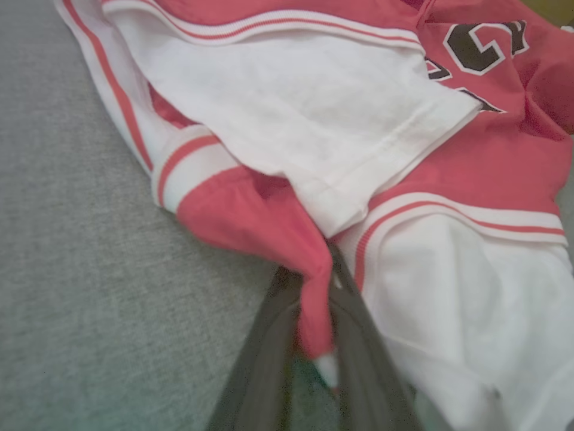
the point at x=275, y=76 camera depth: 0.136 m
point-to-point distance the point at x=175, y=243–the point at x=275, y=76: 0.088 m
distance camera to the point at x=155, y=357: 0.079 m
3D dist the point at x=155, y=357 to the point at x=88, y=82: 0.116 m
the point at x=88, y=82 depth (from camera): 0.128 m
